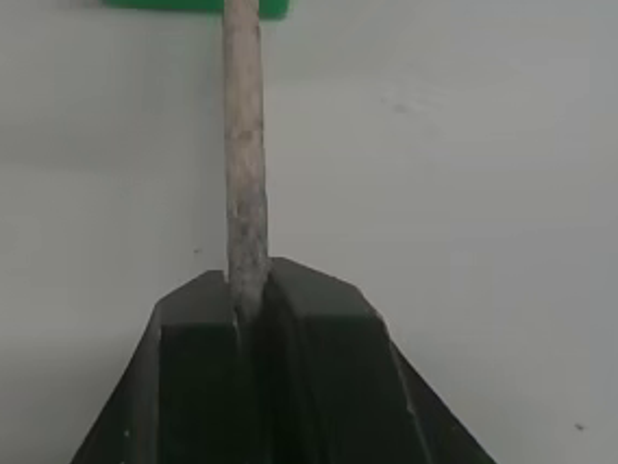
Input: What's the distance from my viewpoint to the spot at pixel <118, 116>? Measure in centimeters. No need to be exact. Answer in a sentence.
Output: The camera sees the spot at pixel <118, 116> at a depth of 12 cm.
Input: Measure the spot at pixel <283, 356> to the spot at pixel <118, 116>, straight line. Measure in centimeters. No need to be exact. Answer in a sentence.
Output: Measured in 3D, the distance from the spot at pixel <283, 356> to the spot at pixel <118, 116> is 5 cm.
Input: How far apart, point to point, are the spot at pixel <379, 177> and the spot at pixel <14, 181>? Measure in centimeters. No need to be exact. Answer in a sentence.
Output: The distance of the spot at pixel <379, 177> from the spot at pixel <14, 181> is about 5 cm.
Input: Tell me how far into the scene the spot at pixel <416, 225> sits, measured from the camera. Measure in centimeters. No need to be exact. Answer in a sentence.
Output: Looking through the camera, the spot at pixel <416, 225> is about 12 cm away.
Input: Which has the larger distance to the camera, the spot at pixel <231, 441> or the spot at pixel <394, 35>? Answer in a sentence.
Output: Comparing how far the spot at pixel <231, 441> and the spot at pixel <394, 35> are from the camera, the farther is the spot at pixel <394, 35>.
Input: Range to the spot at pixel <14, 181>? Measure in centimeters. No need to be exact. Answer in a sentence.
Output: The camera's distance to the spot at pixel <14, 181> comes out to 11 cm.
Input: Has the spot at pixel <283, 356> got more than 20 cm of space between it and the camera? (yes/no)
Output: No.
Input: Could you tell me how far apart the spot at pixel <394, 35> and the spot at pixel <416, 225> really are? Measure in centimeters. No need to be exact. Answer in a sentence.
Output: The estimated distance from the spot at pixel <416, 225> to the spot at pixel <394, 35> is 3 cm.
